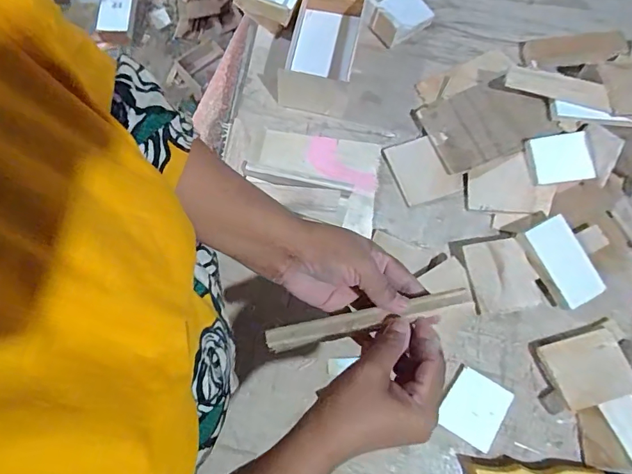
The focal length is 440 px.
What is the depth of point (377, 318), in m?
0.374
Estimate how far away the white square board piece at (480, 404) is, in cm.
50.2
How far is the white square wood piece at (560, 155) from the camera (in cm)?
54.1
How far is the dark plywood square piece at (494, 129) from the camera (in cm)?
56.9
